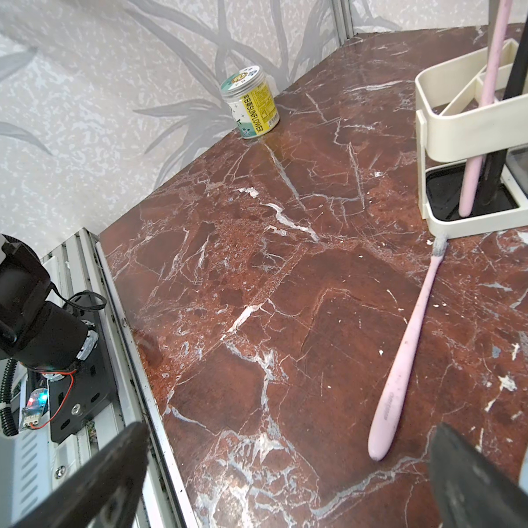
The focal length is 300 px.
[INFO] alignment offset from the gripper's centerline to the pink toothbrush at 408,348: right 9.2 cm, down 6.6 cm
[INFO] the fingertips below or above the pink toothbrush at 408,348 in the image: below
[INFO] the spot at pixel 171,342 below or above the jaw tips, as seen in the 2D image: above
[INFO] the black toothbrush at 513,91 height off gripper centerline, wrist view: up 9.7 cm
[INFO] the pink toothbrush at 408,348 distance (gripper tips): 16.1 cm
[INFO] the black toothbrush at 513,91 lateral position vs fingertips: right 15.8 cm
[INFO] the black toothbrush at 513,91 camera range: 20.8 cm
